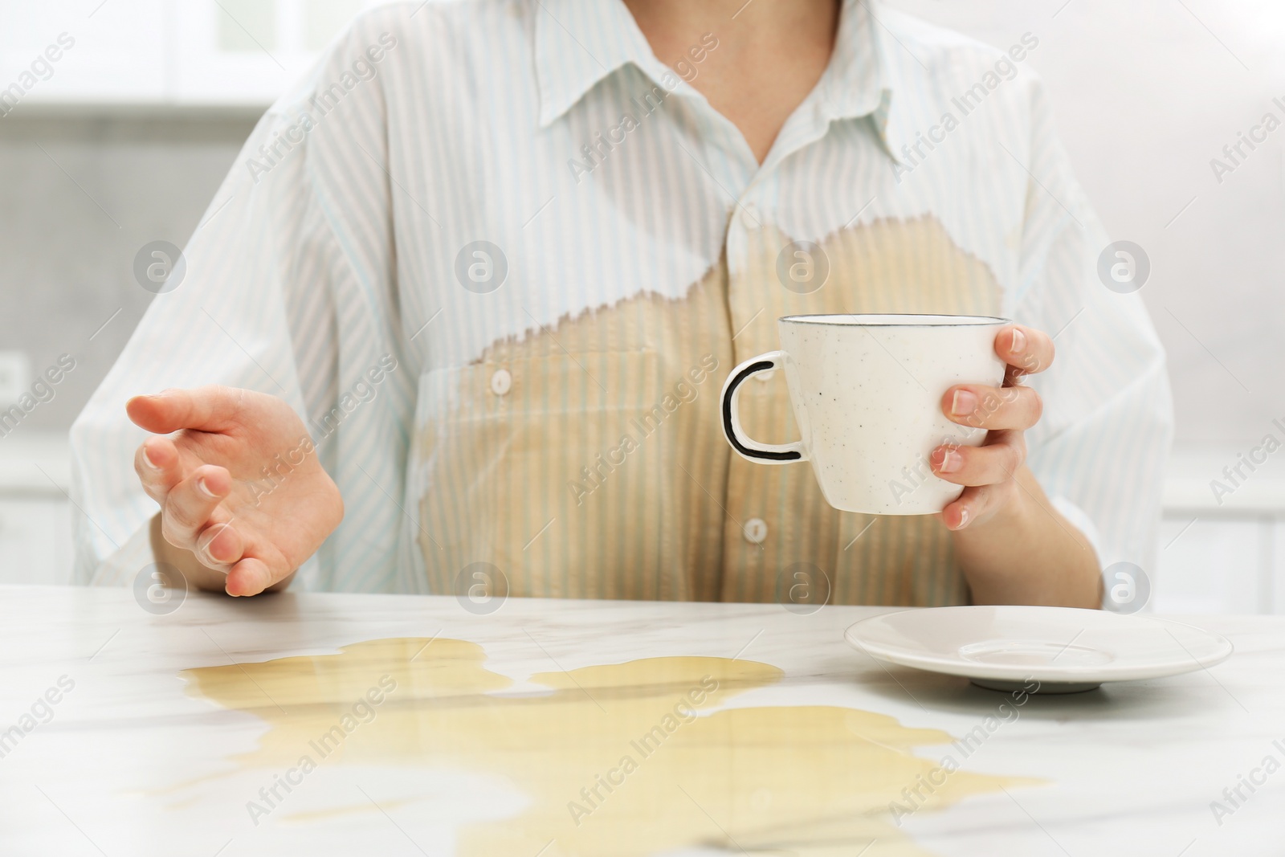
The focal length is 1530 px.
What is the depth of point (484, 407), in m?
0.84
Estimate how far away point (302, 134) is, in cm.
84.7
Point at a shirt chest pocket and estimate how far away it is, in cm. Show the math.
Location: (552, 475)
Endpoints: (415, 442), (680, 507)
Size in pixels = √((680 − 415)² + (507 − 442)²) = 273 px
Actual size ≈ 14.7 cm
Distance = focal length × actual size / size in pixels = 1530 × 14.7 / 273 = 82.4 cm
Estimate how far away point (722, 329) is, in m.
0.82
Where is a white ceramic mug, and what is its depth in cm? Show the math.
Location: (873, 402)
Endpoints: (729, 438), (1001, 372)
Size in pixels = √((1001 − 729)² + (438 − 372)²) = 280 px
Actual size ≈ 11.2 cm
Distance = focal length × actual size / size in pixels = 1530 × 11.2 / 280 = 61.2 cm
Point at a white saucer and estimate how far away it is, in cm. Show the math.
Location: (1038, 645)
Endpoints: (848, 638), (1230, 653)
Size in pixels = √((1230 − 848)² + (653 − 638)²) = 382 px
Actual size ≈ 15.5 cm
Distance = focal length × actual size / size in pixels = 1530 × 15.5 / 382 = 62.1 cm
